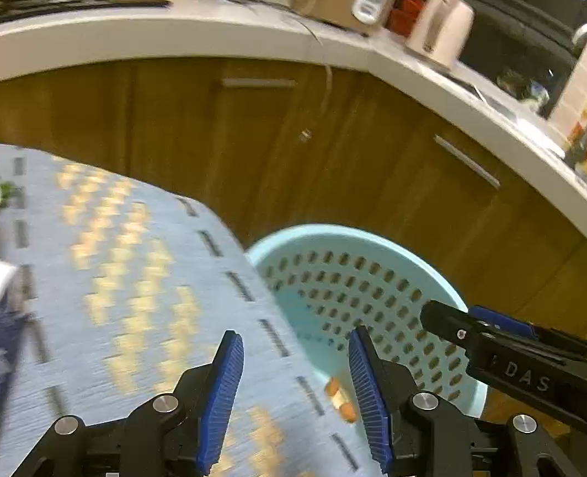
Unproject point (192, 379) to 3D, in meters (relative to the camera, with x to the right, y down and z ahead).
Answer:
(-0.029, 0.040, 0.089)

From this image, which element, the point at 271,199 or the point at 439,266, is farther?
the point at 271,199

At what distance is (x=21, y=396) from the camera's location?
109 mm

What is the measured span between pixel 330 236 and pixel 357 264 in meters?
0.056

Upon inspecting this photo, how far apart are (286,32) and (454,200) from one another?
0.408m

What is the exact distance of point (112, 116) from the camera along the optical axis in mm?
359

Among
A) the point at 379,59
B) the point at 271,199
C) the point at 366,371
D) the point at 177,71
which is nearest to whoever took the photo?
the point at 366,371

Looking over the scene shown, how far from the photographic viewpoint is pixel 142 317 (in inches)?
6.52

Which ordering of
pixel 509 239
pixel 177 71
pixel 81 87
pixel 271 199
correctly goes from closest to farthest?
pixel 81 87, pixel 177 71, pixel 509 239, pixel 271 199

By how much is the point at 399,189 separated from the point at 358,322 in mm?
317

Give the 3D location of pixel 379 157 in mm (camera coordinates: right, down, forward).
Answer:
(174, -165, 666)

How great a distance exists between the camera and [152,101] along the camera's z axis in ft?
1.265

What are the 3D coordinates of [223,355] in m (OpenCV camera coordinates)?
(-0.022, 0.037, 0.102)

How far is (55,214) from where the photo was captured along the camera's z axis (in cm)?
19.0

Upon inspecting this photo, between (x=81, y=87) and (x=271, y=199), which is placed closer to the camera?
(x=81, y=87)

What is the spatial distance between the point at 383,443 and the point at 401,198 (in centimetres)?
63.1

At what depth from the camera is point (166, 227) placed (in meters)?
0.221

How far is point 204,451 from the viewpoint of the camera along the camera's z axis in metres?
0.065

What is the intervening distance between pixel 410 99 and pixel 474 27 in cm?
70.3

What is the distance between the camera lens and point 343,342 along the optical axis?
18.92 inches

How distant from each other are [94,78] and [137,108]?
0.259 ft

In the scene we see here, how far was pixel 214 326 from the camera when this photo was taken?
0.180 metres
